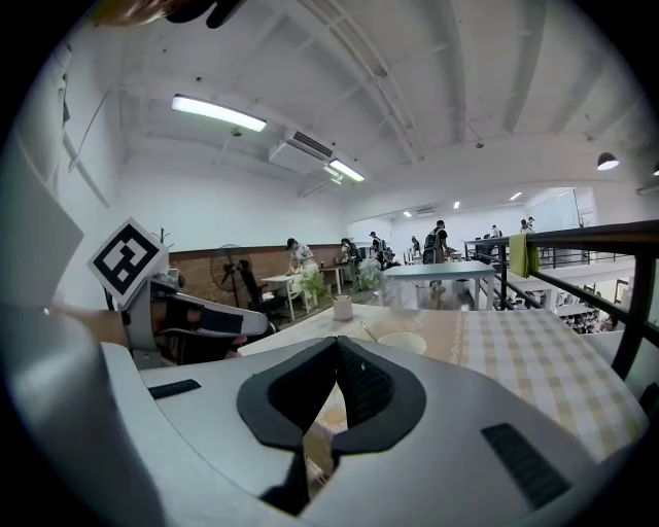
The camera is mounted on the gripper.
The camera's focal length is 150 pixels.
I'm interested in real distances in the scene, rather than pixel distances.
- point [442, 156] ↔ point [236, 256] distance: 5.19 m
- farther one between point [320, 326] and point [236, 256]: point [236, 256]
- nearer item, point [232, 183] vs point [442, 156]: point [232, 183]
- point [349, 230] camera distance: 5.32 m
